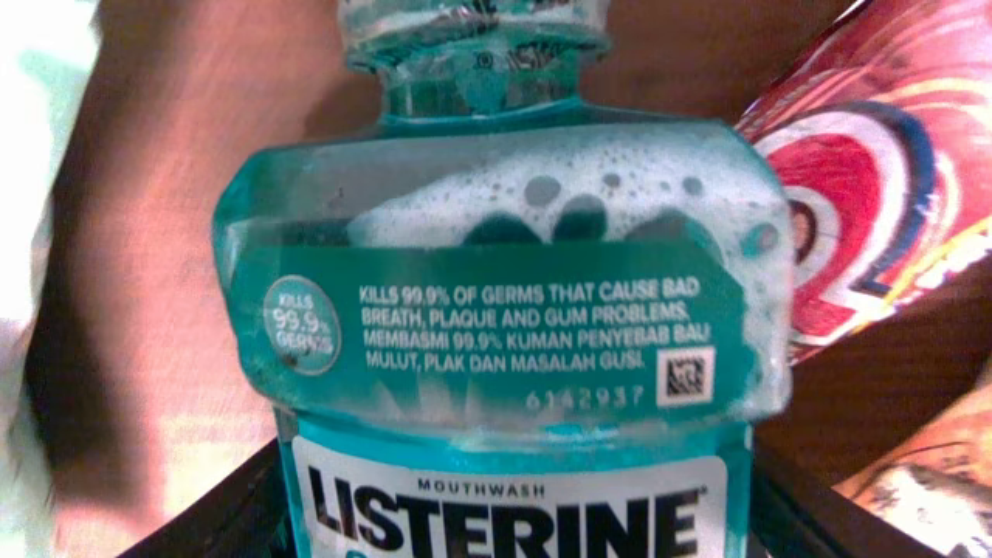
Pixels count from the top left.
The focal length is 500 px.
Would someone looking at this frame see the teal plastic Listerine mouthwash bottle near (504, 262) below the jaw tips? No
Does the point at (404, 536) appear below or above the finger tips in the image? Below
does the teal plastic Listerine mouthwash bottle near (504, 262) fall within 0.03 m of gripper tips No
